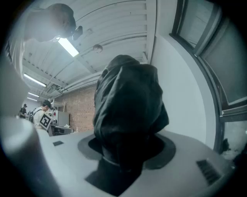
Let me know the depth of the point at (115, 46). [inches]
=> 46.6 inches.
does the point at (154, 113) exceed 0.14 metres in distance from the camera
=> No.
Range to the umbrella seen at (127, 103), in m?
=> 0.063 metres.
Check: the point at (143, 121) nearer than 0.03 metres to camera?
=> No.
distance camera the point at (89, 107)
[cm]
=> 177.6 centimetres.
